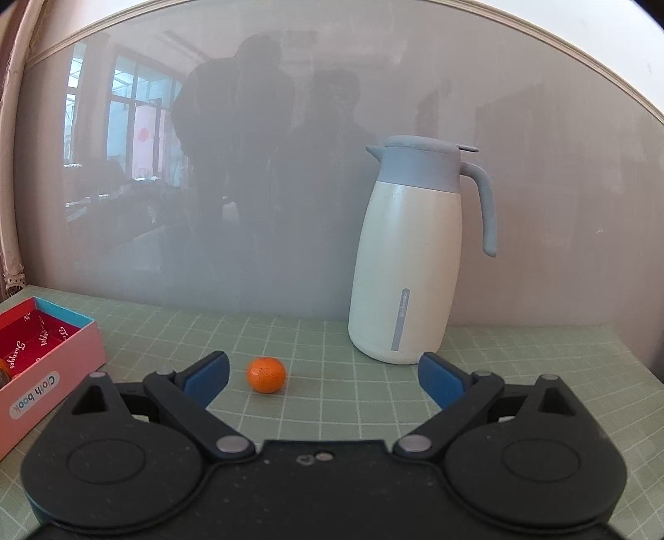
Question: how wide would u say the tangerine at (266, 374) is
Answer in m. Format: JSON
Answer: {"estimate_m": 0.041}

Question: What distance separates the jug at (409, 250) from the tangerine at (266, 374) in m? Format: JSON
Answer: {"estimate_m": 0.201}

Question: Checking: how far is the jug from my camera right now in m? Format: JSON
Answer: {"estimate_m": 0.331}

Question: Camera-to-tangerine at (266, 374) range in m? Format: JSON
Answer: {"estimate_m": 0.297}

